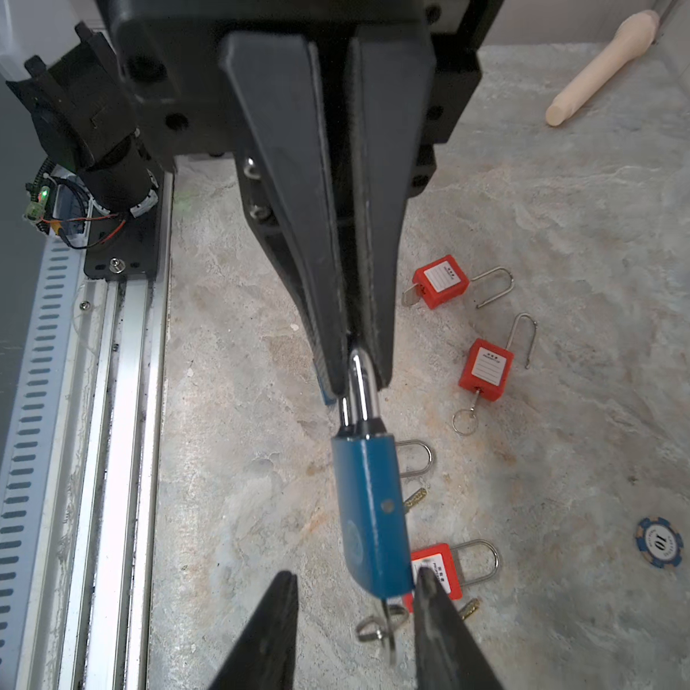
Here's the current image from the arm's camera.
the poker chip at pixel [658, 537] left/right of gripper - Right
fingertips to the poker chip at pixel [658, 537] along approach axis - 18.0 cm
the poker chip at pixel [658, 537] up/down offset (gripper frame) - Down by 18.9 cm
